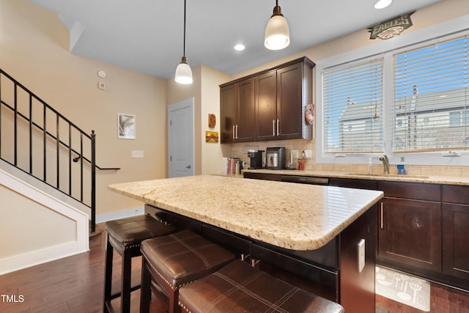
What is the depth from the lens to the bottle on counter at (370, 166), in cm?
263.1
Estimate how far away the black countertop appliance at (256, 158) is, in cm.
354.9
